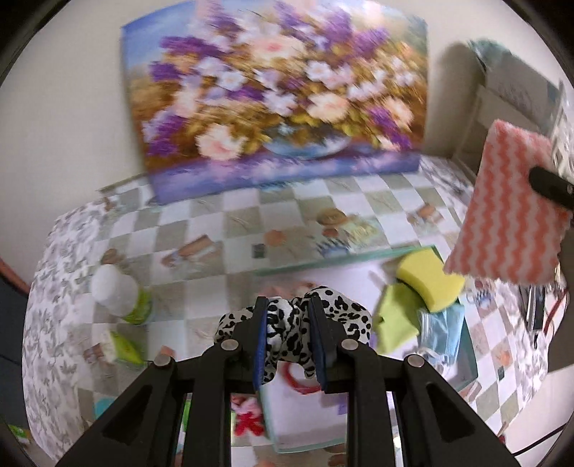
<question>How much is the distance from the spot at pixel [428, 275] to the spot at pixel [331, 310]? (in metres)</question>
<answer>It comes to 0.216 m.</answer>
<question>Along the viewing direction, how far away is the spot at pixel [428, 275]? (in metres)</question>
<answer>About 0.255 m.</answer>
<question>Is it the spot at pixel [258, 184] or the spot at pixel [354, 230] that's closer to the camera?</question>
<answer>The spot at pixel [354, 230], by the look of it.</answer>
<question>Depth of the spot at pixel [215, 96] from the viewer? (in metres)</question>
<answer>Depth: 0.288 m.</answer>
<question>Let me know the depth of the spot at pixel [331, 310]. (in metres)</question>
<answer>It's 0.120 m away.</answer>
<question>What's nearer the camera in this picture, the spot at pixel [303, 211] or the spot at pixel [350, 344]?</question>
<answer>The nearer one is the spot at pixel [350, 344].</answer>
